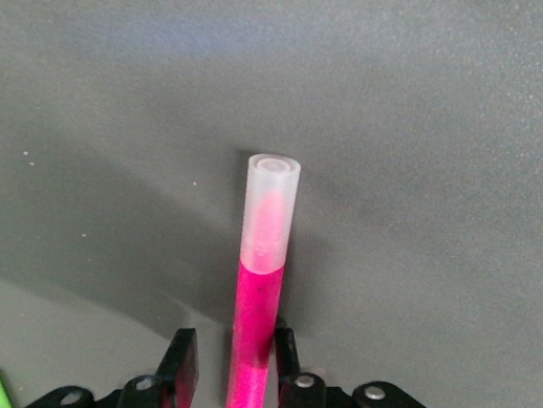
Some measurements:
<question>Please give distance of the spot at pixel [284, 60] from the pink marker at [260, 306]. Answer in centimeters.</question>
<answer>8.0 centimeters.</answer>
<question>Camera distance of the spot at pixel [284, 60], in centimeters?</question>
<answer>11.3 centimeters.</answer>
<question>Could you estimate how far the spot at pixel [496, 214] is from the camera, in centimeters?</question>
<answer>12.5 centimeters.</answer>
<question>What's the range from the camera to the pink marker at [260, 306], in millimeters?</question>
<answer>140 millimeters.</answer>
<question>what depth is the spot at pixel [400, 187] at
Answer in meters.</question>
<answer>0.126 meters.</answer>
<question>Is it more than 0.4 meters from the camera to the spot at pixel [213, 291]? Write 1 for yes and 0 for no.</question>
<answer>0</answer>
